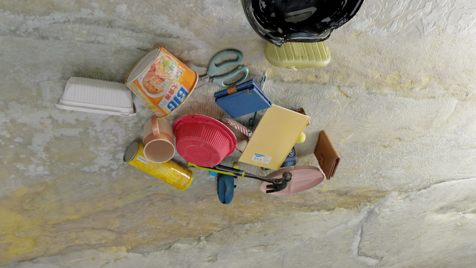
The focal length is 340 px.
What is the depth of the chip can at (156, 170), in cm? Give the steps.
Opposite edges: (126, 148), (191, 183)
Actual size parallel to the image plane ≈ 22.2 cm
Apparent size = √((191 - 126)² + (183 - 148)²) = 74 px
Distance = focal length · actual size / apparent size = 340 · 22.2 / 74 = 102.0 cm
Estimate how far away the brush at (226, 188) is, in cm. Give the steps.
Opposite edges: (225, 174), (225, 204)
Actual size parallel to the image plane ≈ 10.2 cm
Apparent size = 204 - 174 = 30 px
Distance = focal length · actual size / apparent size = 340 · 10.2 / 30 = 115.6 cm
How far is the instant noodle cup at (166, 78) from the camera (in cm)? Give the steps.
Opposite edges: (137, 61), (185, 101)
Actual size parallel to the image plane ≈ 14.7 cm
Apparent size = √((185 - 137)² + (101 - 61)²) = 62 px
Distance = focal length · actual size / apparent size = 340 · 14.7 / 62 = 80.6 cm
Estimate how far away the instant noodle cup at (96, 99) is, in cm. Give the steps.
Opposite edges: (56, 102), (136, 112)
Actual size parallel to the image plane ≈ 19.1 cm
Apparent size = √((136 - 56)² + (112 - 102)²) = 81 px
Distance = focal length · actual size / apparent size = 340 · 19.1 / 81 = 80.2 cm
